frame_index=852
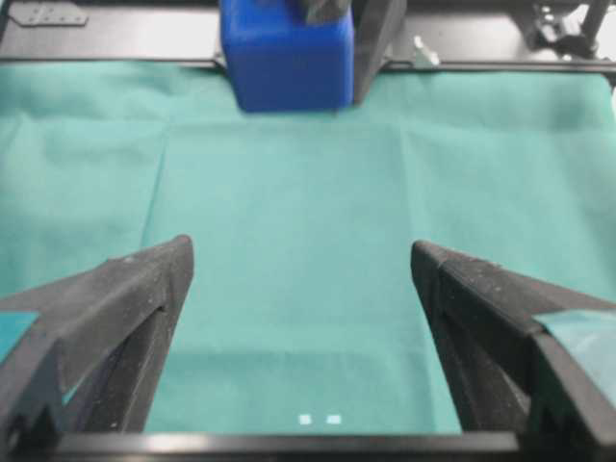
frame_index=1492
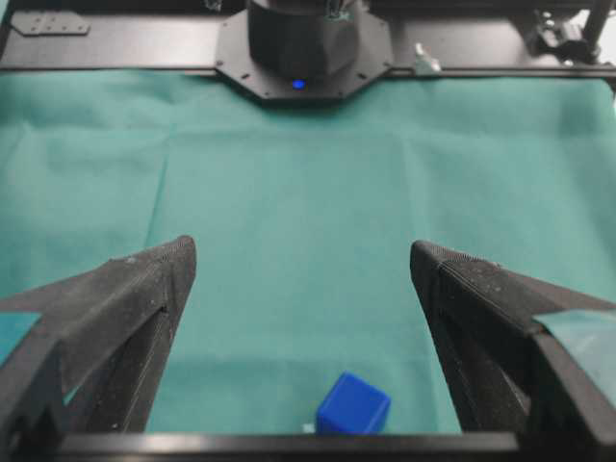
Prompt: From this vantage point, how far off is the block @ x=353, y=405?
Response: 15.4 inches

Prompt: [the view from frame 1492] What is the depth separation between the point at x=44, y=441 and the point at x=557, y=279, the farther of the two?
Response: 17.0 inches

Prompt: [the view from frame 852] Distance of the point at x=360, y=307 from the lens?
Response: 19.4 inches

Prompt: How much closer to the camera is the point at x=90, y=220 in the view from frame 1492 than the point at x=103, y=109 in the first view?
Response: 3.3 inches

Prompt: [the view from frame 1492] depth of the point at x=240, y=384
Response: 17.9 inches

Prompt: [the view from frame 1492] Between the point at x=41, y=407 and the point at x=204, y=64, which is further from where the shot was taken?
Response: the point at x=204, y=64

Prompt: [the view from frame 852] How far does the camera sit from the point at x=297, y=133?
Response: 24.2 inches

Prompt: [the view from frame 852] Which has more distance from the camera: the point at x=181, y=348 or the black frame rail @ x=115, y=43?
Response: the black frame rail @ x=115, y=43

